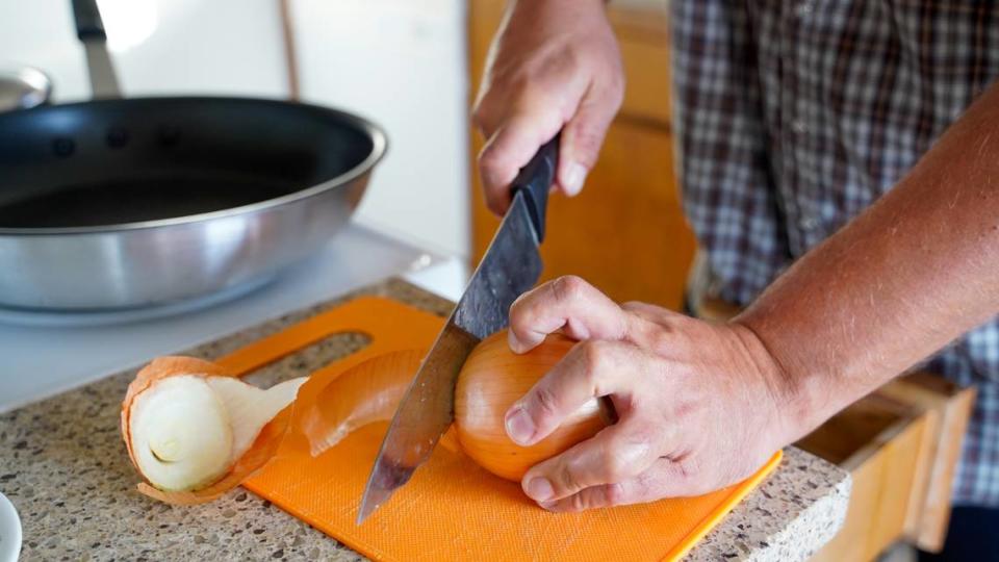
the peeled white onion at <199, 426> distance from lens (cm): 86.5
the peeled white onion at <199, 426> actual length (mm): 105
